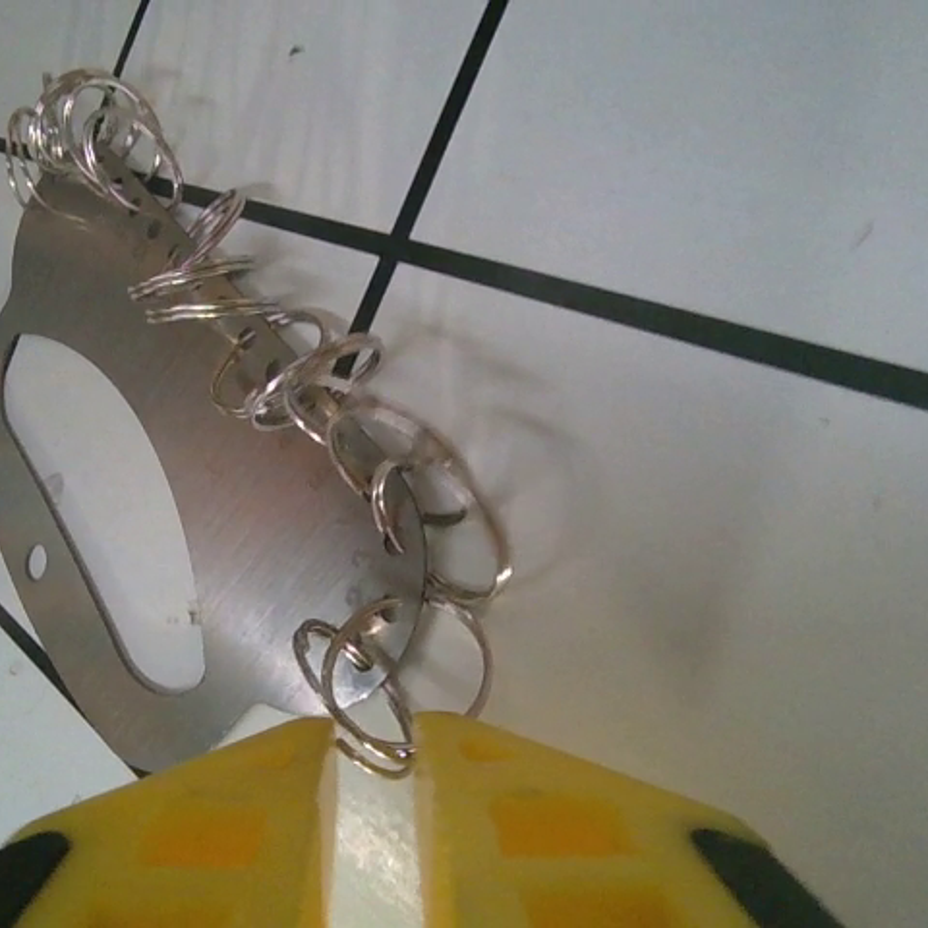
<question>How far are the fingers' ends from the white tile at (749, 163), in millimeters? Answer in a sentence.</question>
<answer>Measured from the fingertips, the white tile at (749, 163) is 86mm away.</answer>
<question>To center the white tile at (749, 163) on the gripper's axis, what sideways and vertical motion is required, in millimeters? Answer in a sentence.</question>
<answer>The in-plane displacement from the gripper axis to the white tile at (749, 163) amounts to 46mm right and 65mm up.</answer>
